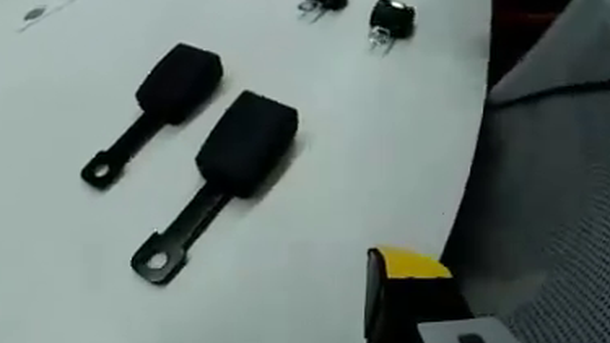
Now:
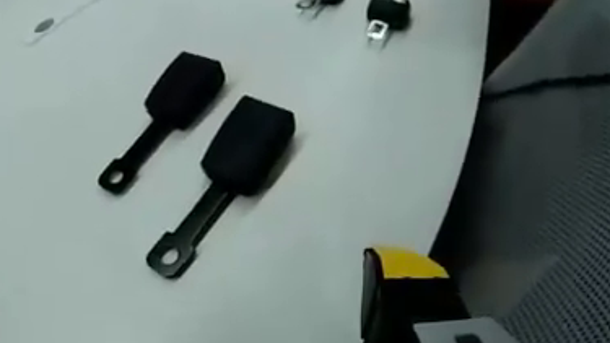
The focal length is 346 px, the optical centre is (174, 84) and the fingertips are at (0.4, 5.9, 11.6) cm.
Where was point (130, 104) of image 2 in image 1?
[121, 96]
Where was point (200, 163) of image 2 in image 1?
[195, 159]
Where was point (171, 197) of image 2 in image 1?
[161, 195]
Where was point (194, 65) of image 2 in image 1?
[191, 57]
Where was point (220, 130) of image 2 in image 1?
[217, 126]
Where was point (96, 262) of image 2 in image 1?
[78, 263]
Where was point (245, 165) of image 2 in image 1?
[244, 163]
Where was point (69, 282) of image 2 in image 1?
[48, 283]
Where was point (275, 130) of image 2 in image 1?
[277, 128]
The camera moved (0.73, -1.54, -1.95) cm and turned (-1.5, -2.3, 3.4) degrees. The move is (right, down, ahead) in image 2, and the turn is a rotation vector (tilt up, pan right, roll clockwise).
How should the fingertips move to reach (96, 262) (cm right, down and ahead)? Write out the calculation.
Match in image 1: (78, 263)
Lens distortion: too large to triangulate
Estimated depth: about 23.7 cm
Right of the camera: about -6.0 cm
Down from the camera: about 13.7 cm
Offset = (right, down, depth) - fingertips = (-6.0, 13.7, 23.7) - (0.4, 5.9, 11.6) = (-6.4, 7.8, 12.1) cm
Between the fingers? no
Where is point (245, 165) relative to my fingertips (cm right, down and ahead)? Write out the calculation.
Match in image 1: (244, 163)
Lens distortion: small
Corrected for the turn = (244, 163) rotated by (1.5, 2.3, -3.4) degrees = (262, 150)
Shift in x = 262 - 245 = 17 px
Pixels from centre = 262 - 174 = 88 px
Depth = (focal length * move right - pixels from centre * move ahead) / shift = (346 * 0.73 - 88 * (-1.95)) / 17 = (252.58 - (-171.6)) / 17 = 424.18 / 17 = 25.0 cm
Right of the camera: about 5.3 cm
Down from the camera: about 6.1 cm
Offset = (right, down, depth) - fingertips = (5.3, 6.1, 25.0) - (0.4, 5.9, 11.6) = (4.9, 0.2, 13.4) cm
Between the fingers? no
